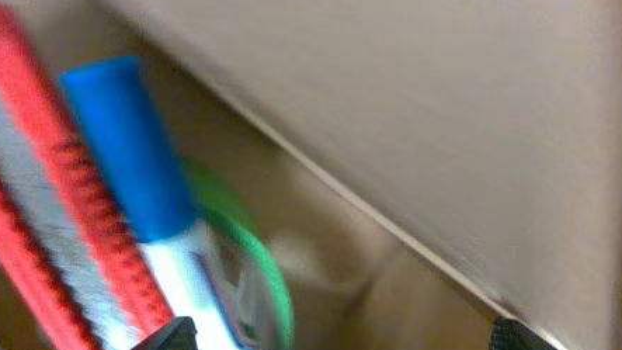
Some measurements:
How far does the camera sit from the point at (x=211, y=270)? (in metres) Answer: 0.110 m
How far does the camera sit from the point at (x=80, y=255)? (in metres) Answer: 0.107 m
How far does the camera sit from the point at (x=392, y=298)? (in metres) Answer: 0.203 m
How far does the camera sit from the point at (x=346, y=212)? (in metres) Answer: 0.187 m
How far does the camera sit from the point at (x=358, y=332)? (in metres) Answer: 0.202 m
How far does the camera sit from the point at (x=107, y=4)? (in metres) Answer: 0.147 m
